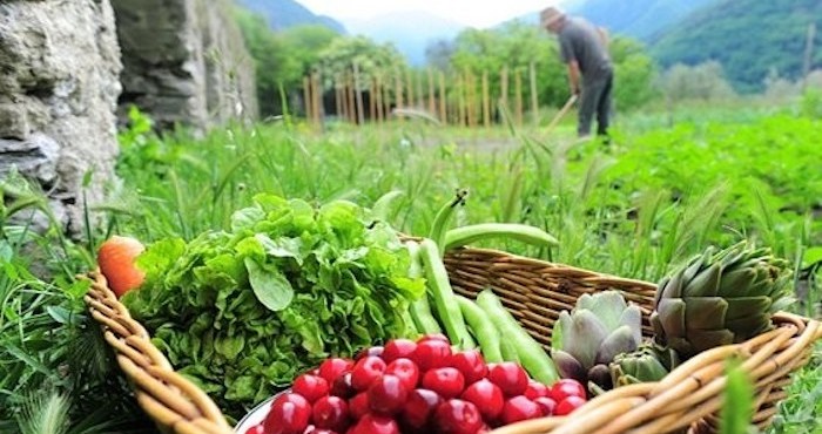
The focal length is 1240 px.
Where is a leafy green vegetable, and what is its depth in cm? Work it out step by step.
Location: (273, 296)
Edge pixels: (146, 326), (409, 260)
Size in pixels = sqrt((409 - 146)^2 + (326 - 260)^2) = 271 px
Actual size: about 23.3 cm
Depth = focal length * actual size / size in pixels = 1240 * 23.3 / 271 = 106.6 cm
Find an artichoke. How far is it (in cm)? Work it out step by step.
Location: (719, 299)
Edge pixels: (654, 331), (787, 265)
Size in pixels = sqrt((787 - 654)^2 + (331 - 265)^2) = 148 px
Actual size: about 11.9 cm
Depth = focal length * actual size / size in pixels = 1240 * 11.9 / 148 = 99.7 cm
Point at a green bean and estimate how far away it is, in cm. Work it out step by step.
Location: (444, 296)
Edge pixels: (424, 239), (464, 348)
Size in pixels = sqrt((464 - 424)^2 + (348 - 239)^2) = 116 px
Actual size: about 11.2 cm
Depth = focal length * actual size / size in pixels = 1240 * 11.2 / 116 = 119.7 cm
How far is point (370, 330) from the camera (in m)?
1.098
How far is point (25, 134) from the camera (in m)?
1.391
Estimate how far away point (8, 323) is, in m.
1.103
